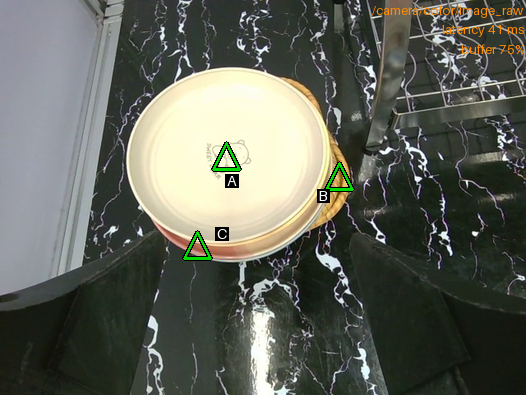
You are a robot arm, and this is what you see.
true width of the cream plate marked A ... 0.19m
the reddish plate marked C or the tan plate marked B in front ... the reddish plate
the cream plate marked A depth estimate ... 0.33m
